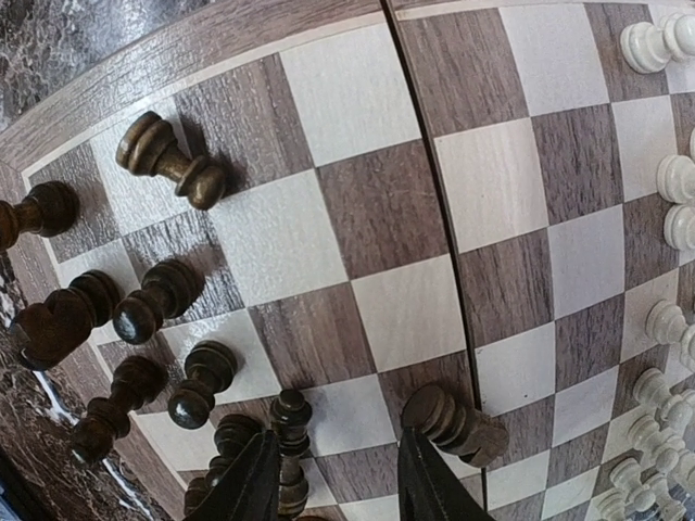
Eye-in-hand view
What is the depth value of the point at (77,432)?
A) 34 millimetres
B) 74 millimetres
B
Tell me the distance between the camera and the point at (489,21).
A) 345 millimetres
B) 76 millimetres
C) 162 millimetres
B
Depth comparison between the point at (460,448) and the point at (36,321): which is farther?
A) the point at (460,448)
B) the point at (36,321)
A
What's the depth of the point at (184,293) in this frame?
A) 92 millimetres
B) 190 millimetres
A
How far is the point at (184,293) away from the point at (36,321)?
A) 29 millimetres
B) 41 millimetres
B
